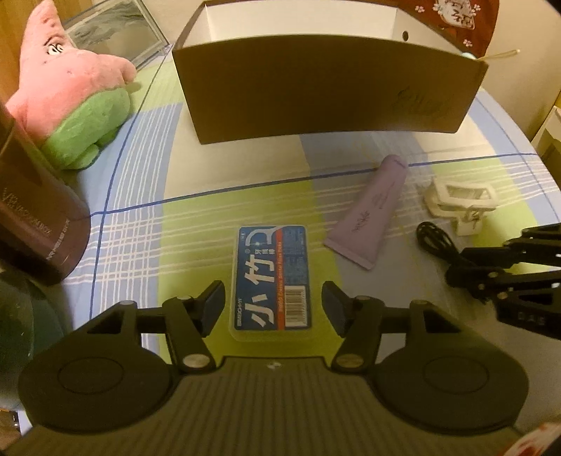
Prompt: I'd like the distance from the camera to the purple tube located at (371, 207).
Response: 211 millimetres

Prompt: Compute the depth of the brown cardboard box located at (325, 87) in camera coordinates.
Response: 227 millimetres

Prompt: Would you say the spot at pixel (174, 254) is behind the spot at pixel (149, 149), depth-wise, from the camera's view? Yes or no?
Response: no

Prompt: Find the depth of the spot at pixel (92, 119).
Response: 230 millimetres

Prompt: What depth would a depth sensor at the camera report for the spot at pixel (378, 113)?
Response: 258 millimetres

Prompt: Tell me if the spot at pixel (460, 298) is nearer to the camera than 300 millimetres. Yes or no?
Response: yes

